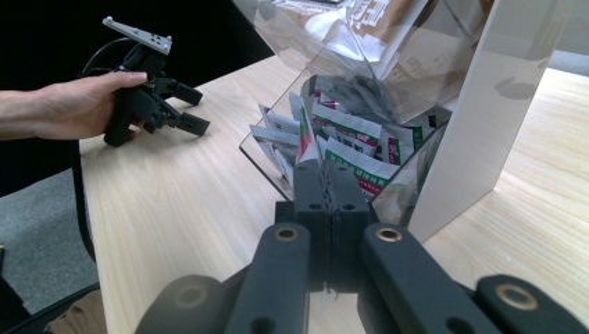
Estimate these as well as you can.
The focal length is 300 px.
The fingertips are 14.8 centimeters off the table.
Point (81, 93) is 10.0 centimeters above the table.
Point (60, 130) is 6.5 centimeters above the table.
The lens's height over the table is 22.9 centimeters.
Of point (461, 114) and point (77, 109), point (461, 114) is higher.
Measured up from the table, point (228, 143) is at 0.0 centimeters.
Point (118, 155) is 0.0 centimeters above the table.
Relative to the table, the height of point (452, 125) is 11.8 centimeters.
